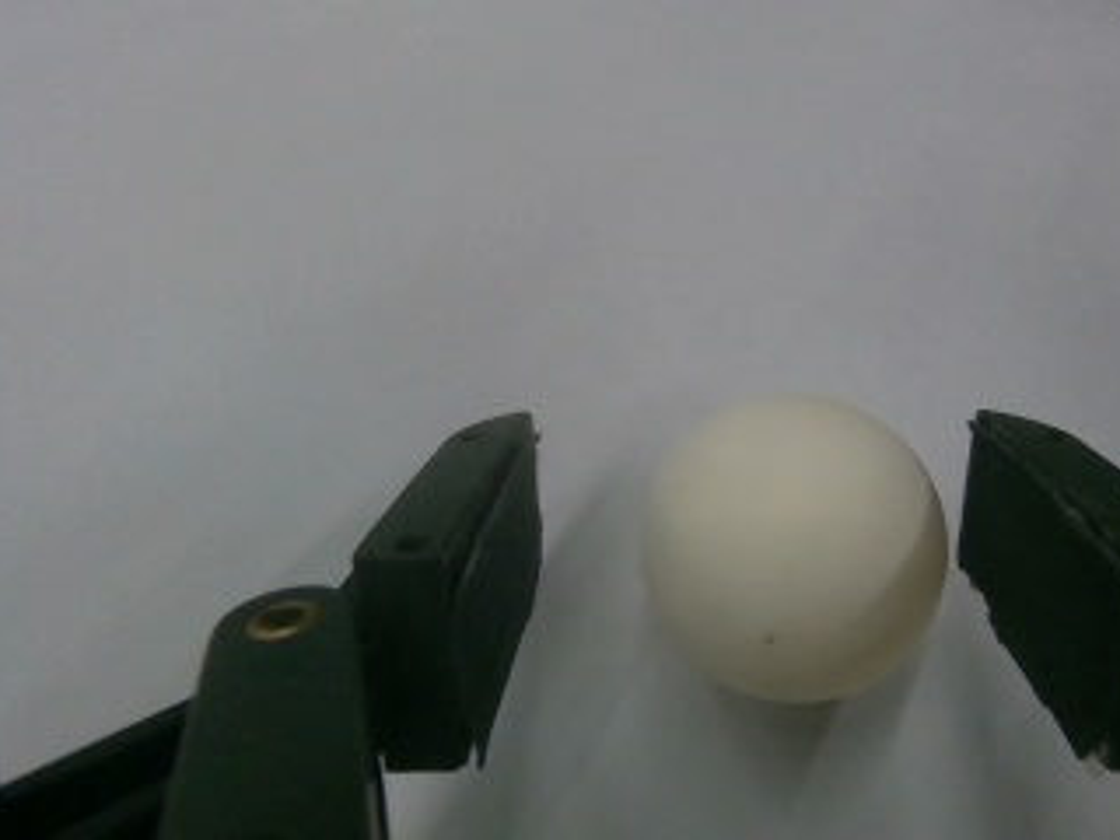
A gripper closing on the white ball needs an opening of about 1.4 inches.
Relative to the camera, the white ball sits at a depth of 3.4 inches.
